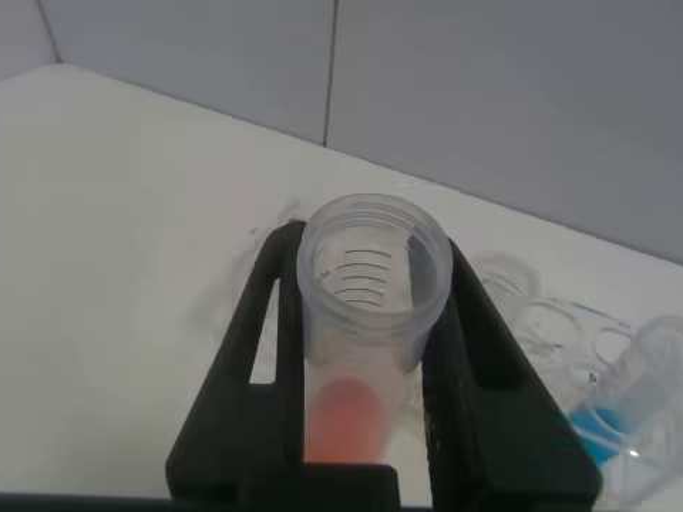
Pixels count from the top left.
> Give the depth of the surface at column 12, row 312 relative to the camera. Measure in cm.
30.9 cm
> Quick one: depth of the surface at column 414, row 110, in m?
0.431 m
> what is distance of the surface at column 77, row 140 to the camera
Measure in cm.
46.3 cm
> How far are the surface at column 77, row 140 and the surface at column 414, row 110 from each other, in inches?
13.4 in
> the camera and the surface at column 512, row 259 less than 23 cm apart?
nope
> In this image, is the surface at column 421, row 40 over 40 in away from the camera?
nope
